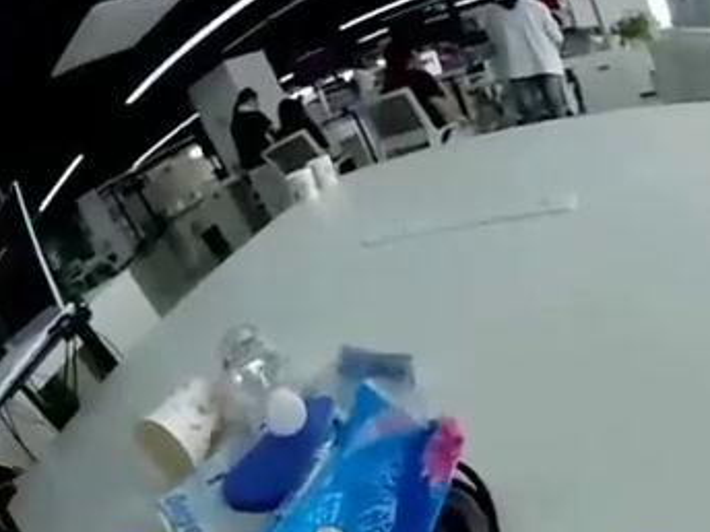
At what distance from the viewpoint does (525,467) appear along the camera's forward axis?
206 millimetres

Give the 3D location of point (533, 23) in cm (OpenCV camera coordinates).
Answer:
(102.6, -157.2, 225.1)

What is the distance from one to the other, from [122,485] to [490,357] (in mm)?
380

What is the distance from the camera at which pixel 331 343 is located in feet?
1.392

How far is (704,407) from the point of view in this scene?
0.177m

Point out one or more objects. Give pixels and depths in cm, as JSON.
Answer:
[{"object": "paper cup", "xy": [180, 427], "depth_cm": 30.3}, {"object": "bottle", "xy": [248, 361], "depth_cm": 34.0}, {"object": "flat packet", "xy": [201, 526], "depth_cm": 24.9}]

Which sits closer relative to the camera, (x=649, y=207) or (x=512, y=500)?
(x=512, y=500)

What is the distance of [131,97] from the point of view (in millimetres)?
4621

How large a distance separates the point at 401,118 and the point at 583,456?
2.657 metres

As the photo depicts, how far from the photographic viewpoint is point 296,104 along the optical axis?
3.121 meters

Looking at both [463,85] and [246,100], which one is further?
[246,100]

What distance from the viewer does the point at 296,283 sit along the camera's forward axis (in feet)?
2.046

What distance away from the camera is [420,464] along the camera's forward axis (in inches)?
7.57

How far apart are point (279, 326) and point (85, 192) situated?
532.5 centimetres

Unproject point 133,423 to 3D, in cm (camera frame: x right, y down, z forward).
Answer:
(-28.6, 18.3, 47.5)

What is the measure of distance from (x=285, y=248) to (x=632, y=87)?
9.317 ft

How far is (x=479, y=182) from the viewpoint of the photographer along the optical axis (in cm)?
69.4

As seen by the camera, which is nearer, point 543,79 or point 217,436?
point 217,436
